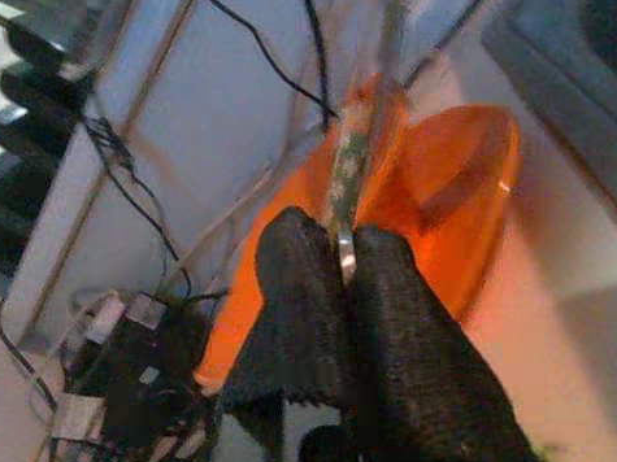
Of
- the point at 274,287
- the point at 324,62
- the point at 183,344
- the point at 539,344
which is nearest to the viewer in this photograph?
the point at 274,287

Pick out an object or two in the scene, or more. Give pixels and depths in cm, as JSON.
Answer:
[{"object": "thin utensil", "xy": [350, 155], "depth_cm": 10.9}, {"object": "orange bowl", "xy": [451, 166], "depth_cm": 28.5}]

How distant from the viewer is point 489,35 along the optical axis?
346 mm

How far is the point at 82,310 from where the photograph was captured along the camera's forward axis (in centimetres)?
62.0

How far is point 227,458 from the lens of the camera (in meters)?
0.061

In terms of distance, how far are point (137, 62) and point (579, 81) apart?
0.347m

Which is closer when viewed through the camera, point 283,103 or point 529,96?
point 529,96

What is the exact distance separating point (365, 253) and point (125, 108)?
17.29 inches

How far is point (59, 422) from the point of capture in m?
0.520

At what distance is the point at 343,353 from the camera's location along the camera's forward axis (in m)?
0.064

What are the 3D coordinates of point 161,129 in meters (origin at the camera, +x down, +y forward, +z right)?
(-0.095, 0.488, -0.138)

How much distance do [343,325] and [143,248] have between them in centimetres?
54.0

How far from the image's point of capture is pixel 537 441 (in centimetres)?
15.5

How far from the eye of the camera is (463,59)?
14.55 inches

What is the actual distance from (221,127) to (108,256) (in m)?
0.222

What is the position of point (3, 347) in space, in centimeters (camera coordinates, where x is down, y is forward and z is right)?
(14.8, 66.1, -38.9)

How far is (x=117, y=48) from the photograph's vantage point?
0.437m

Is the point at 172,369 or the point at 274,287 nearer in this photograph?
the point at 274,287
